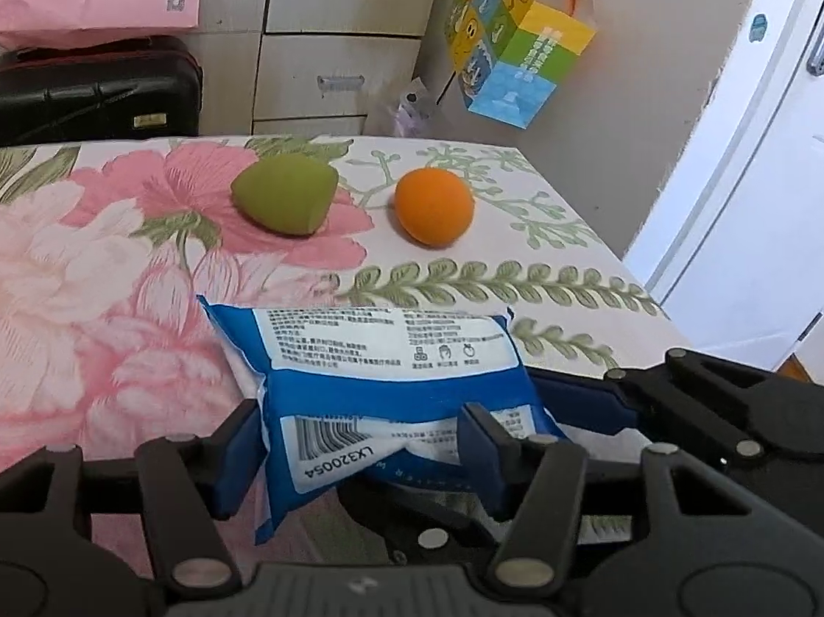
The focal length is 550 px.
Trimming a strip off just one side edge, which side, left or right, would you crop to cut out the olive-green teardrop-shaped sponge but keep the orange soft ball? left
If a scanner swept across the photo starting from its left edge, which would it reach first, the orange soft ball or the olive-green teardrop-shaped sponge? the olive-green teardrop-shaped sponge
